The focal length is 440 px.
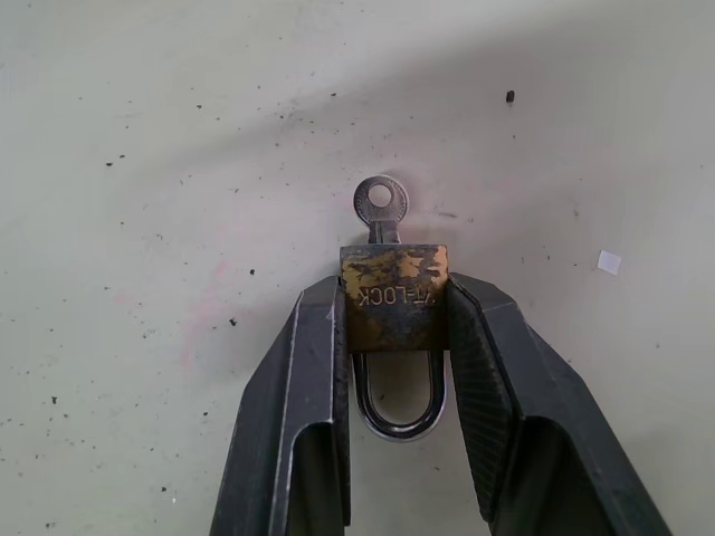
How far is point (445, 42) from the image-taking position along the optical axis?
122 mm

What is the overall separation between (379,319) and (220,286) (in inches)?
1.69

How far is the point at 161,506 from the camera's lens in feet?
0.32

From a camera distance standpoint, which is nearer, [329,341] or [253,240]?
[329,341]

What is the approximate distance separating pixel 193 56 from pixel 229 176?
0.04 m

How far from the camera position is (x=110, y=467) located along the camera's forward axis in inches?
3.98

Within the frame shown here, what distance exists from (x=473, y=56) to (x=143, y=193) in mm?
97

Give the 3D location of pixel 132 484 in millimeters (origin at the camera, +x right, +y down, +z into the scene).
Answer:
(-50, 50, 100)

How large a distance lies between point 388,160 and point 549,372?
0.229 ft

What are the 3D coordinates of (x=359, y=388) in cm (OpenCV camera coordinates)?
(0.2, 2.6, 9.5)

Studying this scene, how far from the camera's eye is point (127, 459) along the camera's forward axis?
0.332ft

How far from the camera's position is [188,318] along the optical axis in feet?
0.35

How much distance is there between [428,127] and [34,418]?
4.78 inches

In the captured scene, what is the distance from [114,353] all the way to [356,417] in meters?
0.06

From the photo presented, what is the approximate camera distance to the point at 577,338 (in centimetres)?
10.3

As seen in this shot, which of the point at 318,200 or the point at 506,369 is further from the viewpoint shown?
the point at 318,200

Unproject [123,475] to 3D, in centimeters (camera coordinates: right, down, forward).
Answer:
(-5.3, 4.8, 10.1)

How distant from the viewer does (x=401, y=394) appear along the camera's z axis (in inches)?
3.85

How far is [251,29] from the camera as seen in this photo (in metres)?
0.12

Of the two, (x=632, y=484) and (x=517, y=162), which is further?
(x=517, y=162)

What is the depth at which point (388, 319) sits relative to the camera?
0.09 m
